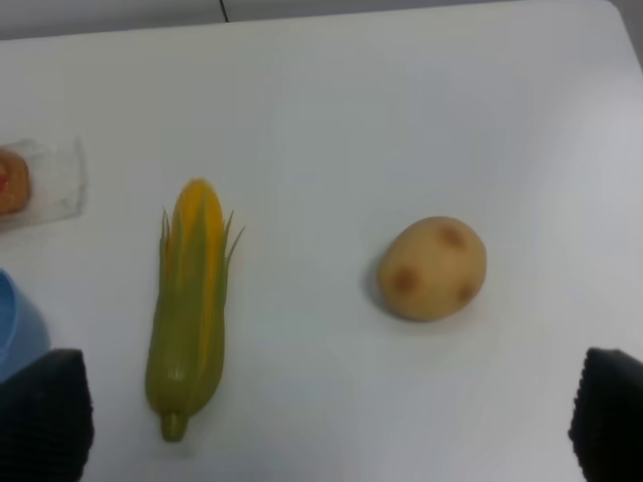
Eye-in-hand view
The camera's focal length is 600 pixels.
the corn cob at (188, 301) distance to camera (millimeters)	402
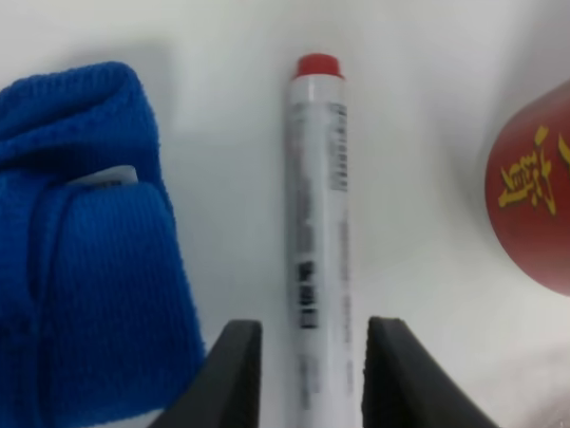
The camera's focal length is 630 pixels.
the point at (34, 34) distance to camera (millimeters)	175
